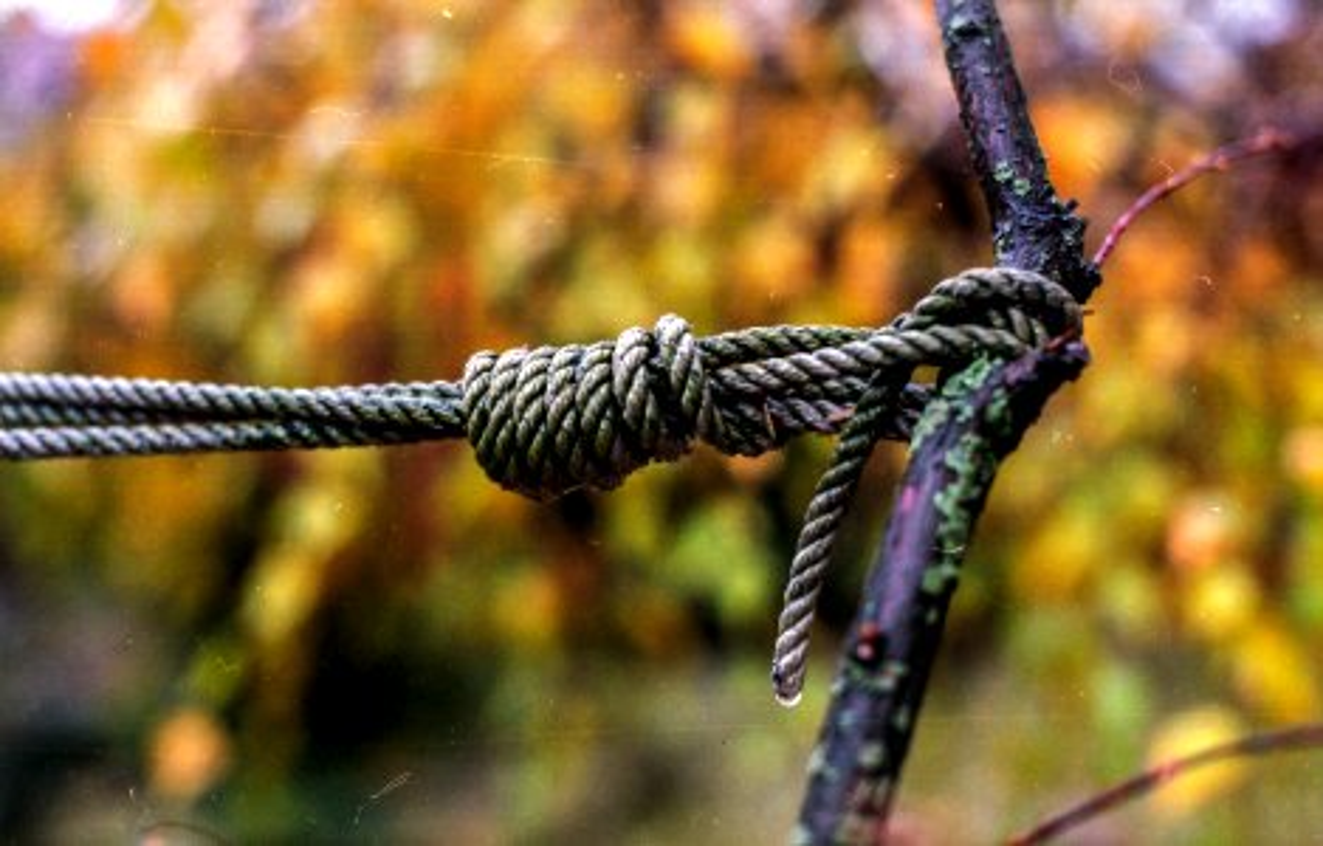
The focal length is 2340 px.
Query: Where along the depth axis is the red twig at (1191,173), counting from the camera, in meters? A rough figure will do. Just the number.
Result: 0.37
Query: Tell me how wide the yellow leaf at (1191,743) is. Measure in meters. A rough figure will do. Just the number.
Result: 0.04
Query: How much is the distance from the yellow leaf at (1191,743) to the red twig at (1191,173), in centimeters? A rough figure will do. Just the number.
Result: 47
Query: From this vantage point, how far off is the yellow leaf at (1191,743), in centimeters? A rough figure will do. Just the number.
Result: 80
